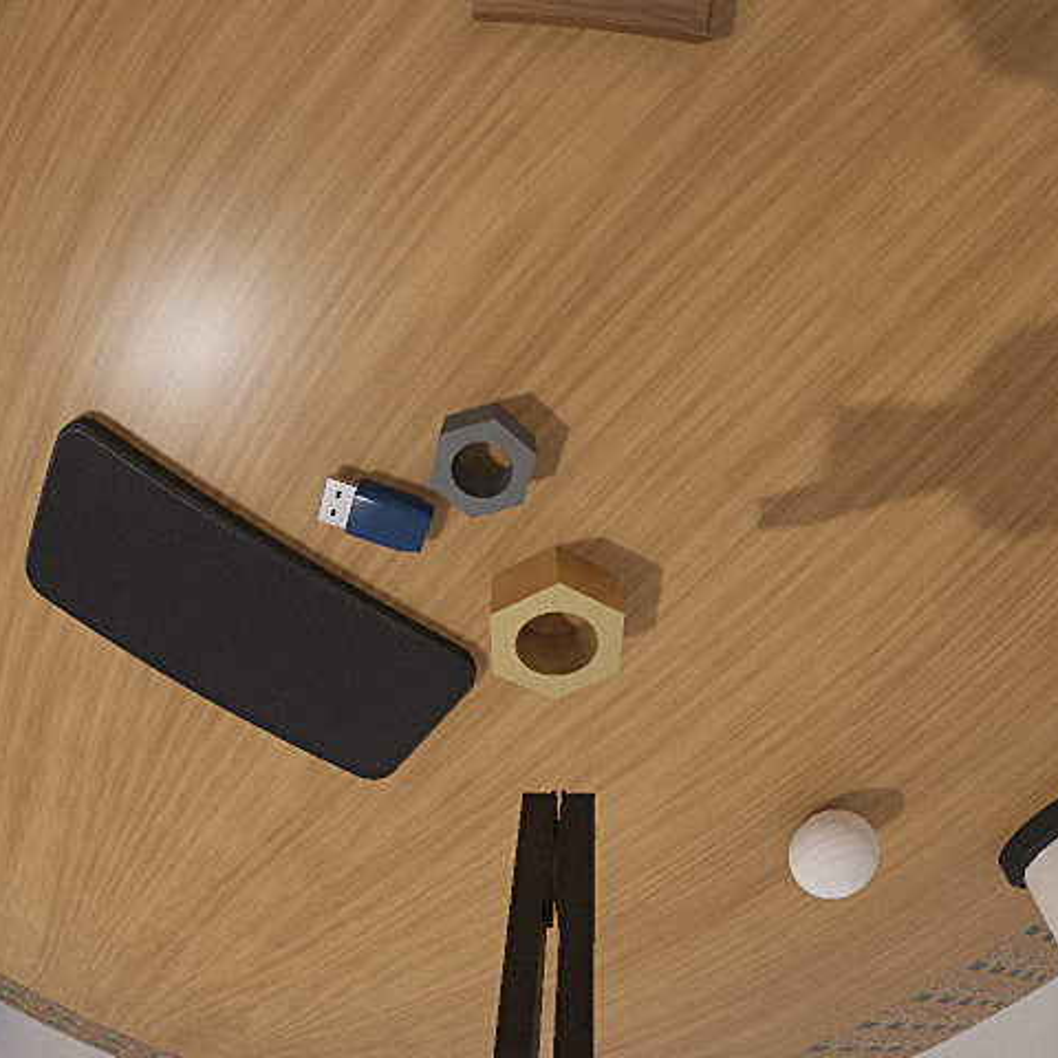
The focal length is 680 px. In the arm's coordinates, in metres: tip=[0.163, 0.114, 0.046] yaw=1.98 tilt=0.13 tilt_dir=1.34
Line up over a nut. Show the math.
Nut: pixel (563, 651)
Going straight down, the gripper lands at: (545, 591)
Gap right in the image ≈ 0.004 m
Gap up in the image ≈ -0.031 m
Image right, in the arm's axes = (cos(yaw), sin(yaw)) = (cos(1.98), sin(1.98)) = (-0.398, 0.917)
Image up, in the arm's axes = (-sin(yaw), cos(yaw)) = (-0.917, -0.398)
Move = gap right * image right + gap up * image up = 0.004 * (-0.398, 0.917) + (-0.031) * (-0.917, -0.398) = (0.027, 0.016) m
Target = tip + move = (0.163, 0.114) + (0.027, 0.016) = (0.190, 0.130) m
Distance to move = sqrt(0.027^2 + 0.016^2) = 0.031 m
Lined up already (within 0.02 m)? 0.031 >= 0.02, so no
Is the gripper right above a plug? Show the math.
Plug: pixel (378, 512)
Going straight down, the gripper lands at: (545, 591)
Gap right in the image ≈ -0.046 m
Gap up in the image ≈ 0.022 m
Image right, in the arm's axes = (cos(yaw), sin(yaw)) = (cos(1.98), sin(1.98)) = (-0.398, 0.917)
Image up, in the arm's axes = (-sin(yaw), cos(yaw)) = (-0.917, -0.398)
Move = gap right * image right + gap up * image up = -0.046 * (-0.398, 0.917) + 0.022 * (-0.917, -0.398) = (-0.002, -0.051) m
Target = tip + move = (0.163, 0.114) + (-0.002, -0.051) = (0.161, 0.063) m
Distance to move = sqrt((-0.002)^2 + (-0.051)^2) = 0.051 m
Lined up (within 0.02 m)? 0.051 >= 0.02, so no
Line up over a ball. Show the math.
Ball: pixel (834, 854)
Going straight down, the gripper lands at: (545, 591)
Gap right in the image ≈ 0.114 m
Gap up in the image ≈ -0.145 m
Image right, in the arm's axes = (cos(yaw), sin(yaw)) = (cos(1.98), sin(1.98)) = (-0.398, 0.917)
Image up, in the arm's axes = (-sin(yaw), cos(yaw)) = (-0.917, -0.398)
Move = gap right * image right + gap up * image up = 0.114 * (-0.398, 0.917) + (-0.145) * (-0.917, -0.398) = (0.088, 0.162) m
Target = tip + move = (0.163, 0.114) + (0.088, 0.162) = (0.251, 0.276) m
Distance to move = sqrt(0.088^2 + 0.162^2) = 0.184 m
Lined up already (within 0.02 m)? 0.184 >= 0.02, so no
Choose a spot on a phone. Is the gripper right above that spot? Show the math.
Phone: pixel (234, 609)
Going straight down, the gripper lands at: (545, 591)
Gap right in the image ≈ -0.101 m
Gap up in the image ≈ -0.009 m
Image right, in the arm's axes = (cos(yaw), sin(yaw)) = (cos(1.98), sin(1.98)) = (-0.398, 0.917)
Image up, in the arm's axes = (-sin(yaw), cos(yaw)) = (-0.917, -0.398)
Move = gap right * image right + gap up * image up = -0.101 * (-0.398, 0.917) + (-0.009) * (-0.917, -0.398) = (0.048, -0.089) m
Target = tip + move = (0.163, 0.114) + (0.048, -0.089) = (0.211, 0.025) m
Distance to move = sqrt(0.048^2 + (-0.089)^2) = 0.101 m
Lined up (within 0.02 m)? 0.101 >= 0.02, so no
